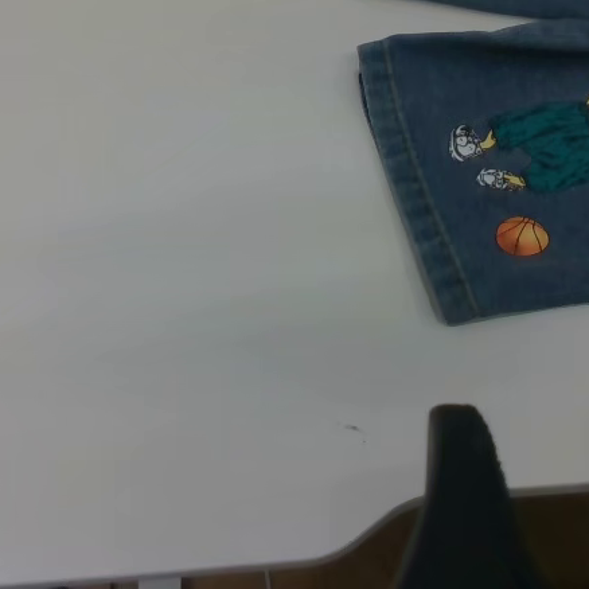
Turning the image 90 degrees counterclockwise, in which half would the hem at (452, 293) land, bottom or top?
top
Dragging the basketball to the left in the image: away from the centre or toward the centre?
toward the centre
